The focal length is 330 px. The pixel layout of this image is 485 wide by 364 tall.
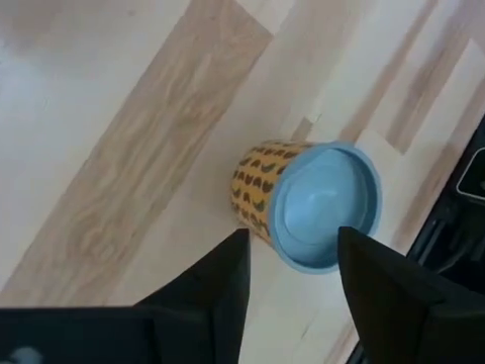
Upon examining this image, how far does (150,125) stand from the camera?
0.19 metres

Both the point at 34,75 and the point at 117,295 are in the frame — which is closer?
the point at 34,75

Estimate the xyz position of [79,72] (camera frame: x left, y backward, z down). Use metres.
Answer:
(0.085, -0.176, -0.057)

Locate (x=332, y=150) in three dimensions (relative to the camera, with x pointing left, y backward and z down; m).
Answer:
(-0.046, -0.166, -0.016)

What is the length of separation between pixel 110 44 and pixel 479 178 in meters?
0.28

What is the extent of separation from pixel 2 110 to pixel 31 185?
3.9cm

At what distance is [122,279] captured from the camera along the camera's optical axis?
0.21 m

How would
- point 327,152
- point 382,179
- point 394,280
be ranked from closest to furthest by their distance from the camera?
point 394,280, point 327,152, point 382,179

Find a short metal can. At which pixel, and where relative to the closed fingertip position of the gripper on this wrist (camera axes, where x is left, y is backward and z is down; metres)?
(306,206), offset (-0.018, -0.069, -0.007)

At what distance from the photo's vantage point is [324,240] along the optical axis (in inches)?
7.24

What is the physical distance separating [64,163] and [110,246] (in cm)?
5.4

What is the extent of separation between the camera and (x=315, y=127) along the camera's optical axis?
0.23 m

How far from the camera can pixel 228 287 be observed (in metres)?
0.07

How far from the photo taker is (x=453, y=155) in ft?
0.92

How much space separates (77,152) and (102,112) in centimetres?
2.5

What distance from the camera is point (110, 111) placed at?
0.18 m

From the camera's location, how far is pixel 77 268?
0.20 meters

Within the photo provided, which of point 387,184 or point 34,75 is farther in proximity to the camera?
point 387,184
